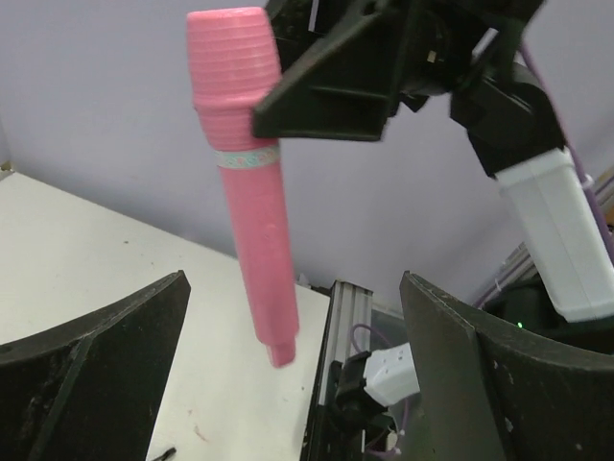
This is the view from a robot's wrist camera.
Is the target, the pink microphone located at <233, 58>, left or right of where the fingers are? left
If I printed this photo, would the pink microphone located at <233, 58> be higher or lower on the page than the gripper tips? higher
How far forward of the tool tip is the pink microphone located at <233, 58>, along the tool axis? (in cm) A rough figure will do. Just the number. 9
